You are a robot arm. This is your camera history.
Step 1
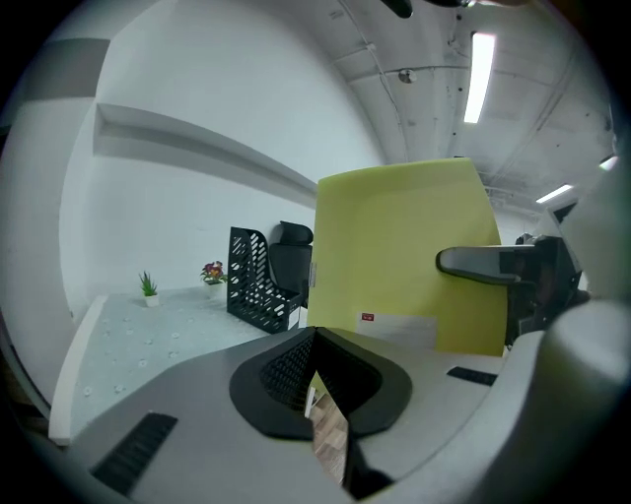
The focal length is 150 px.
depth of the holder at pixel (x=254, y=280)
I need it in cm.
around 43.6 centimeters
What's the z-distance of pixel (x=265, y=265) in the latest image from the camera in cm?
around 50.0 centimeters
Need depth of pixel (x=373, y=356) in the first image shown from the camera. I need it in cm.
around 6.5 centimeters
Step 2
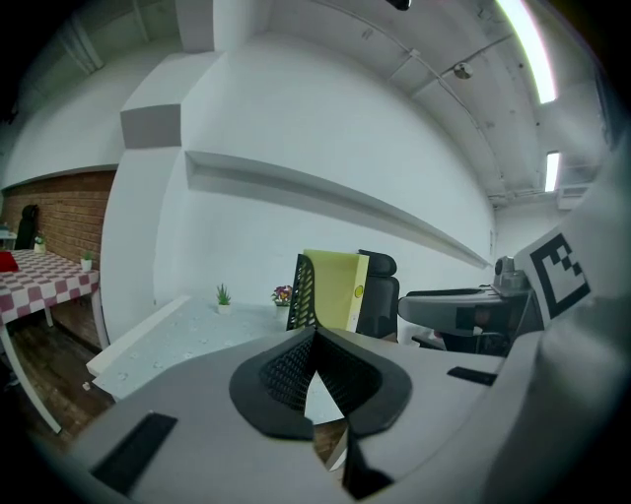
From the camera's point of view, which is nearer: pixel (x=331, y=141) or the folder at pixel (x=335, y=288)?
the folder at pixel (x=335, y=288)
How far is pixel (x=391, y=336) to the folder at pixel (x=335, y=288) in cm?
around 86.6 centimeters
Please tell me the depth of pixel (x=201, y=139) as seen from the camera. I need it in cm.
around 51.8 centimeters
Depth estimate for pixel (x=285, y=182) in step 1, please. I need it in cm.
around 103.9 centimeters
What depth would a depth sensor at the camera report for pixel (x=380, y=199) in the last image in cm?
around 87.9 centimeters
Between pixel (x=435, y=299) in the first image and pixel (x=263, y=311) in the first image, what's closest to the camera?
pixel (x=435, y=299) in the first image
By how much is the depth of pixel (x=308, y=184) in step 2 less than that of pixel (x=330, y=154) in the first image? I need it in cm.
33.3 centimeters
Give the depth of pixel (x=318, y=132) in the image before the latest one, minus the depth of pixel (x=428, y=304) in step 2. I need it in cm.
88.1 centimeters
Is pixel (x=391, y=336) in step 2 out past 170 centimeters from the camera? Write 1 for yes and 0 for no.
0
